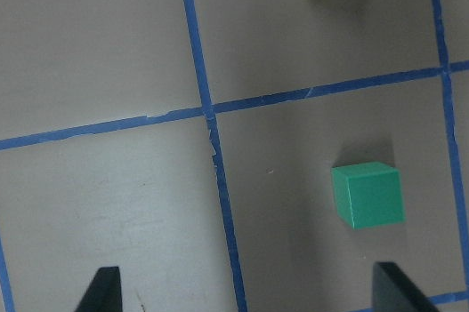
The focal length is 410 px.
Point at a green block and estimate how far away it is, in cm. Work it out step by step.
Location: (367, 196)
Edge pixels: (334, 199), (401, 190)
Span in pixels = sqrt((401 - 334)**2 + (199 - 190)**2) = 68 px
True span ~ 6.2 cm
Distance from the camera = focal length * true span / span in pixels = 410 * 6.2 / 68 = 37.4 cm
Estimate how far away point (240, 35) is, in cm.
40.9
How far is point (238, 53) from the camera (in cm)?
41.0
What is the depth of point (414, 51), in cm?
41.1
